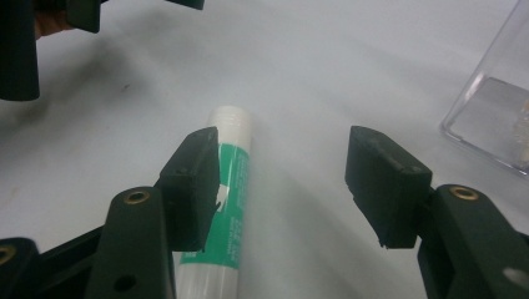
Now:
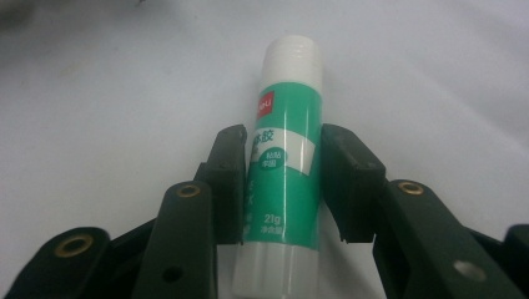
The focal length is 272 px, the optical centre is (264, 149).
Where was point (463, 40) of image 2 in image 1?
[376, 82]
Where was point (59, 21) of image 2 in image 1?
[66, 111]
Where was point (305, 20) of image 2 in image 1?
[250, 84]
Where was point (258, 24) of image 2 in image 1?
[214, 92]
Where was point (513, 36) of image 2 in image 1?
[416, 74]
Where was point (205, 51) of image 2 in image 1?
[173, 120]
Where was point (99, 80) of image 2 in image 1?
[95, 153]
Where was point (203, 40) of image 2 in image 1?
[172, 111]
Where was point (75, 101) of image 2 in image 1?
[78, 172]
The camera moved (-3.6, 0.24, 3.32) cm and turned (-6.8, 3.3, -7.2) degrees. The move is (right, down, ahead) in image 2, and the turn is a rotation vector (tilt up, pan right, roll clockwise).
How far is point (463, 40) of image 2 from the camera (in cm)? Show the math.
Same point in image 1: (376, 82)
Lens distortion: small
Without the rotation = (376, 82) rotated by (6.8, -3.3, 7.2) degrees = (371, 63)
Shift in x = 371 - 463 = -92 px
Pixels from centre = 371 - 264 = 107 px
Depth = (focal length × move right - pixels from centre × move ahead) / shift = (272 × (-3.6) - 107 × 3.32) / (-92) = (-979.2 - 355.24) / (-92) = -1334.44 / (-92) = 14.5 cm
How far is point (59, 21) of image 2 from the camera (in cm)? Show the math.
Same point in image 1: (66, 111)
Lens distortion: small
Without the rotation = (66, 111) rotated by (6.8, -3.3, 7.2) degrees = (43, 47)
Shift in y = 47 - 21 = 26 px
Pixels from centre = 47 - 149 = -102 px
Depth = (focal length × move down - pixels from centre × move ahead) / shift = (272 × 0.24 - (-102) × 3.32) / 26 = (65.28 - (-338.64)) / 26 = 403.92 / 26 = 15.5 cm
